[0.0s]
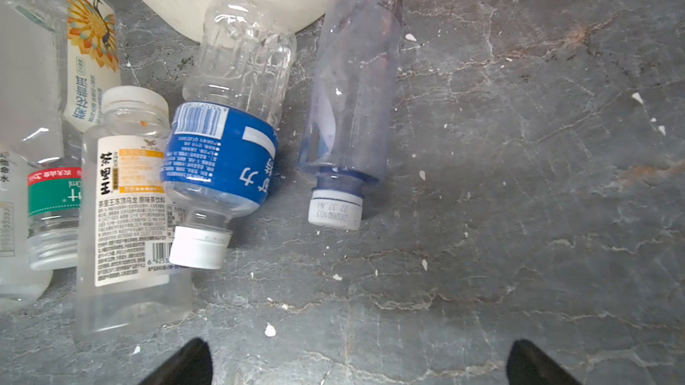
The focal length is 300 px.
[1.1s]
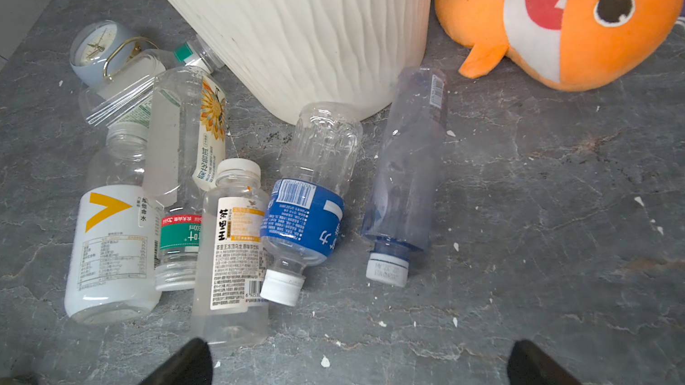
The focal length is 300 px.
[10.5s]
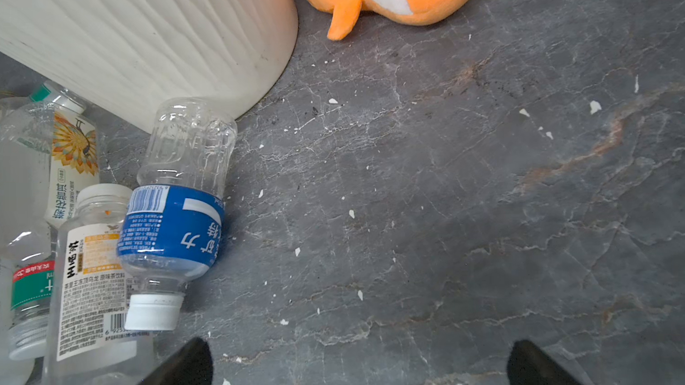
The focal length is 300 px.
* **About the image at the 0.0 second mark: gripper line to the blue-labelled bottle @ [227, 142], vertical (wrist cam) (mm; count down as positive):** -26
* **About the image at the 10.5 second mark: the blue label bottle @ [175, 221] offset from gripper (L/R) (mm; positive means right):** -123
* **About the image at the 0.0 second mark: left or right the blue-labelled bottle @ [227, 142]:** left
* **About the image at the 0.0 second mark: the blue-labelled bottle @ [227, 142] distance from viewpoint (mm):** 175
